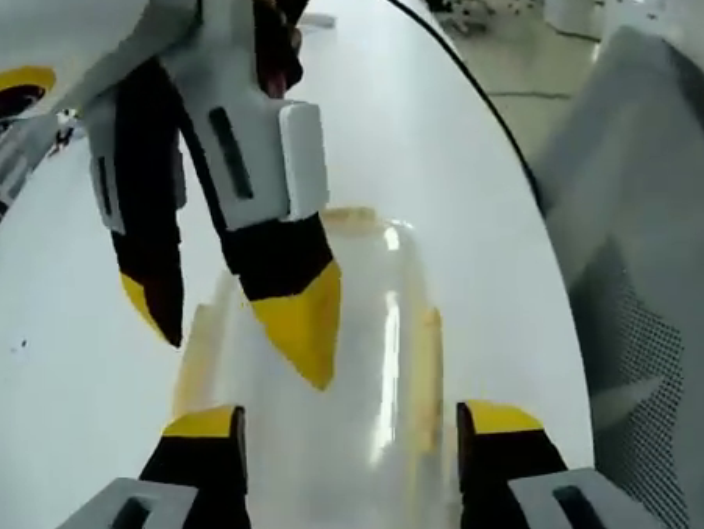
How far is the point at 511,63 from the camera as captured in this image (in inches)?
76.65

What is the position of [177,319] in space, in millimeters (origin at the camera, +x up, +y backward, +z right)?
(-28, -148, -87)

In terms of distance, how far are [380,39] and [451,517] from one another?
67.1 centimetres

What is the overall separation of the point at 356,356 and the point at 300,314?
11.8 cm

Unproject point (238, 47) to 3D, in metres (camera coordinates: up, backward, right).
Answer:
(0.054, -0.067, -0.029)

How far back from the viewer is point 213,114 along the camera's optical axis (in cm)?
7.6

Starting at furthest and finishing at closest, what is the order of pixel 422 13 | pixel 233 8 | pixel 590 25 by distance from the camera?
1. pixel 590 25
2. pixel 422 13
3. pixel 233 8

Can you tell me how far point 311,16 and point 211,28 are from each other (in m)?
0.731

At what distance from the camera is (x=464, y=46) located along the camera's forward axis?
86.29 inches

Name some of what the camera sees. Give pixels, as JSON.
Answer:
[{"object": "white table", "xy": [78, 378]}, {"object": "clear rectangular plastic food container", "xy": [314, 425]}]

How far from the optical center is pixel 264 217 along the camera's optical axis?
86 millimetres

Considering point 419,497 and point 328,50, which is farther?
point 328,50

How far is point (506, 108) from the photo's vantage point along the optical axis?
5.331 feet

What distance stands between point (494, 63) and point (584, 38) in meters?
1.782

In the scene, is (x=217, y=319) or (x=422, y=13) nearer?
(x=217, y=319)

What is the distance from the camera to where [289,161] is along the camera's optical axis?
81 millimetres

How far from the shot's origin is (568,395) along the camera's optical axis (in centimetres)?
16.4

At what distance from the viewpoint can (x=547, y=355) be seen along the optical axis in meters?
0.182
